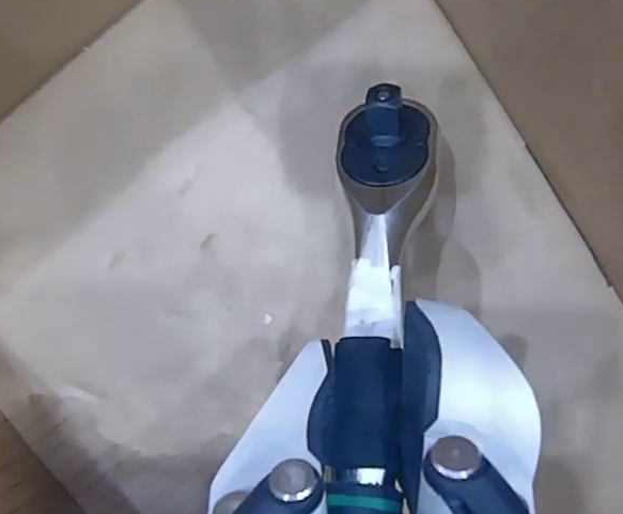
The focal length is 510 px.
> Which one is more distant from the lens: point [407, 278] or the ratchet wrench near [383, 151]?
point [407, 278]
> how far past point [371, 448] is point [175, 436], depth-wise
0.096 metres
> Tell me if point [444, 82] is farther away than point [72, 388].
no
> How far are point [175, 436] and the ratchet wrench near [383, 151] from each other?
0.134 metres
> Judging from the image, how far is point [407, 278] from point [68, 253]?
0.123 metres
> Find the depth of point [68, 253].
0.201 metres
> Kindly provide the distance between point [444, 82] and point [72, 388].
0.176 metres
> At what distance from the camera does point [18, 346] appear?
0.207 metres
